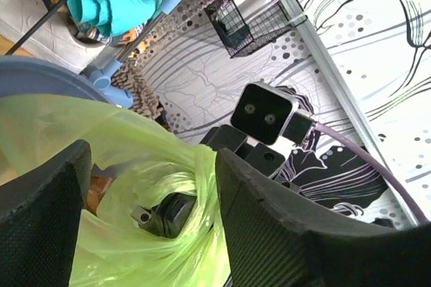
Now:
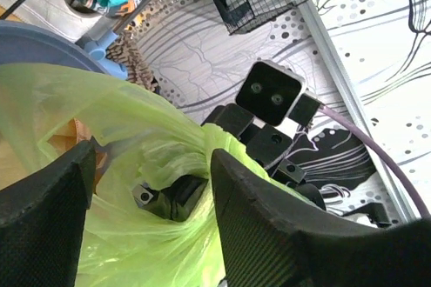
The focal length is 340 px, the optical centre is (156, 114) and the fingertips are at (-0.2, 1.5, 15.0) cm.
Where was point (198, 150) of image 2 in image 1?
[188, 169]
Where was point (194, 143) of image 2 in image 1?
[184, 163]
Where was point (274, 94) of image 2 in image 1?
[267, 114]
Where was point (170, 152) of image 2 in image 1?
[160, 172]
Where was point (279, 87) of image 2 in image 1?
[271, 107]
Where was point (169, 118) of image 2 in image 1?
[161, 141]
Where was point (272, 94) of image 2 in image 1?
[265, 114]
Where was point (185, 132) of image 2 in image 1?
[177, 153]
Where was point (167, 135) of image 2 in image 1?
[160, 157]
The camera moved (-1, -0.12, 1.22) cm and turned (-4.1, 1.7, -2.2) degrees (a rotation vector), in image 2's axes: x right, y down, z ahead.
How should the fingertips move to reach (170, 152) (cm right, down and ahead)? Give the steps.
Match in image 1: (160, 172)
Lens distortion: small
Corrected for the turn = (160, 172) rotated by (4.1, -1.7, 2.2) degrees = (148, 147)
Parallax in x = 148 − 170 = -22 px
Pixels from centre = 148 − 156 = -8 px
Depth = (focal length × move right − pixels from centre × move ahead) / parallax = (340 × (-1) − (-8) × 1.22) / (-22) = (-340 − (-9.76)) / (-22) = -330.24 / (-22) = 15.0 cm
Right of the camera = (x − centre x) × depth / focal length = (170 − 156) × 15.0 / 340 = 0.6 cm
Down from the camera = (y − centre y) × depth / focal length = (152 − 114) × 15.0 / 340 = 1.7 cm
From the fingertips = (right, down, depth) − fingertips = (0.6, 1.7, 15.0) − (-0.2, 1.5, 15.0) = (0.8, 0.2, 0.0) cm
Between the fingers? yes
